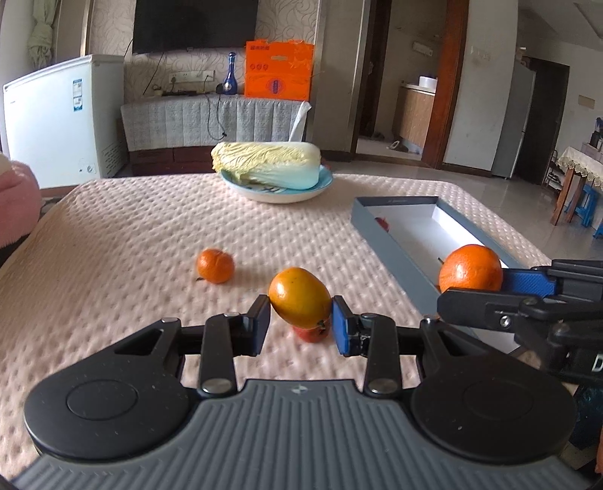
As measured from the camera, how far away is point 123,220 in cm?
37.2

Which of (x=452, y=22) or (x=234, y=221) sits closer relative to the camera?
(x=234, y=221)

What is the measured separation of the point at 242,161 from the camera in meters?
0.47

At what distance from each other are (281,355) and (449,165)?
2982 millimetres

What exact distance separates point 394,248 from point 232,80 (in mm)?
1879

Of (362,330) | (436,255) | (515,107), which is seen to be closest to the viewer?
(362,330)

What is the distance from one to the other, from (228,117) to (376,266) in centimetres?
158.3

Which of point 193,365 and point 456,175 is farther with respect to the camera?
point 456,175

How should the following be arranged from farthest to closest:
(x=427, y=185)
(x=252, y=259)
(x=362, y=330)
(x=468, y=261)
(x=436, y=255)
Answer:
(x=427, y=185)
(x=436, y=255)
(x=252, y=259)
(x=468, y=261)
(x=362, y=330)

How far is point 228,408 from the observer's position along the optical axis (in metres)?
0.05

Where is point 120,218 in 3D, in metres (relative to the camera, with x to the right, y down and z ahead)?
(-0.282, -0.028, 0.375)

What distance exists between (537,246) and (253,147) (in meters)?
2.16

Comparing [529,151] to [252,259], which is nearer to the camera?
[252,259]

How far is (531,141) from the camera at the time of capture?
9.248ft

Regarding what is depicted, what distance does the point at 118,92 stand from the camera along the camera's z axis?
1480 millimetres

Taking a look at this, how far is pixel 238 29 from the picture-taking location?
1570mm

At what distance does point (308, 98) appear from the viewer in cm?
163.0

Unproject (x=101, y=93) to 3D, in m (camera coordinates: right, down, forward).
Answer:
(-1.230, -0.882, 1.238)

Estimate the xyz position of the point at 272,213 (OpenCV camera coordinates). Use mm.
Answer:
(-44, -35, 434)

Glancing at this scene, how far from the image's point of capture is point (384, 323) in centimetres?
9.7

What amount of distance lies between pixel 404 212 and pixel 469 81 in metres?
2.66

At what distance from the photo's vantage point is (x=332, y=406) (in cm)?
5.2

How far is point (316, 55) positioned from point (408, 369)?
2.19 metres
